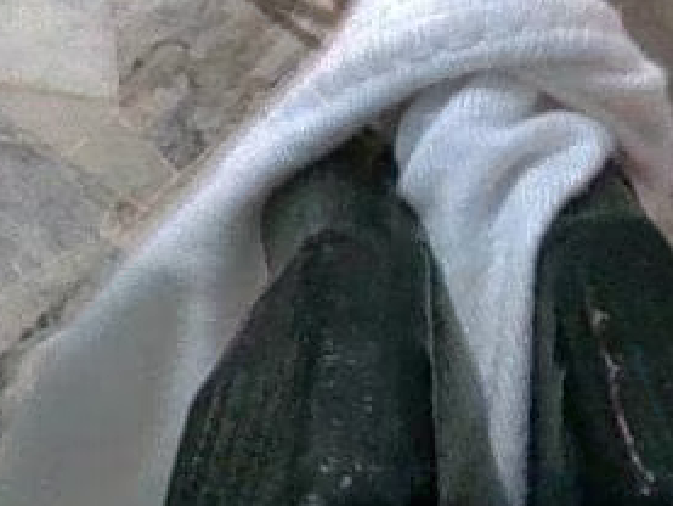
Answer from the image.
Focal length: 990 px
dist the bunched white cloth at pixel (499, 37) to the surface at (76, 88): 958 millimeters
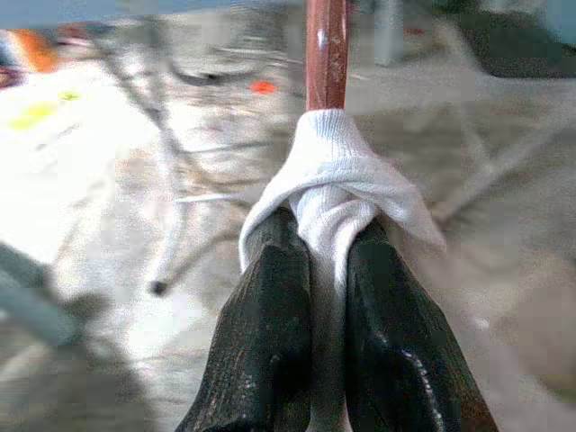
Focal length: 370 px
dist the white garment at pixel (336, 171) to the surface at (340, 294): 26 millimeters
